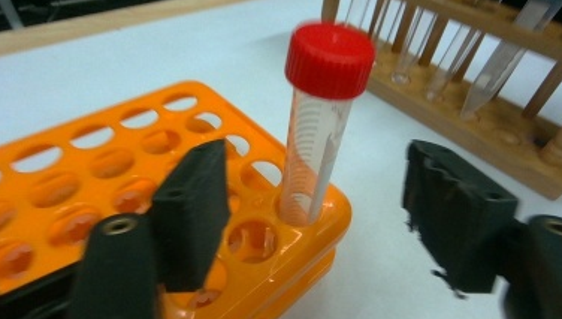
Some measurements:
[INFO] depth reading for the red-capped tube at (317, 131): 9cm.
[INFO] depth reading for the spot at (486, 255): 7cm.
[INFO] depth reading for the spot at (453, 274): 7cm.
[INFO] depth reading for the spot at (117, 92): 25cm.
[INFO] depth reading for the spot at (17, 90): 24cm.
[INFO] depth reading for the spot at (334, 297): 15cm.
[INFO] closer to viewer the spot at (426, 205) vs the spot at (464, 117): The spot at (426, 205).
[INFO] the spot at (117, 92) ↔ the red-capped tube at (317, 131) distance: 22cm.
